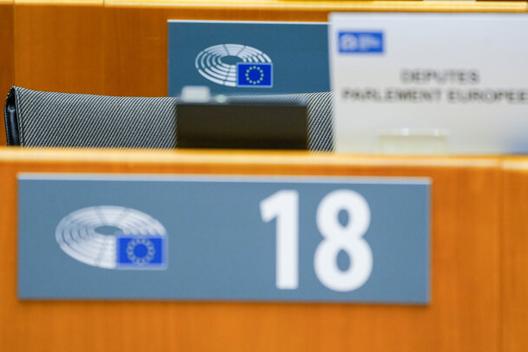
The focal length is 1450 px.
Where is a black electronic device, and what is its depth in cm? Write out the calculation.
Pixel: (242, 124)
Edge pixels: (177, 124), (306, 122)
Size in pixels = √((306 - 177)² + (124 - 122)²) = 129 px
Physical size ≈ 17.9 cm
Depth = focal length · physical size / size in pixels = 1450 · 17.9 / 129 = 201.2 cm
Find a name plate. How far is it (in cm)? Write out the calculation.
Pixel: (225, 239)
Edge pixels: (18, 236), (428, 239)
Size in pixels = √((428 - 18)² + (239 - 236)²) = 410 px
Physical size ≈ 53.0 cm
Depth = focal length · physical size / size in pixels = 1450 · 53.0 / 410 = 187.4 cm
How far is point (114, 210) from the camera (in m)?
1.873
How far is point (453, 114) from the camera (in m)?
1.937
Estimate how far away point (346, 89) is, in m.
1.923
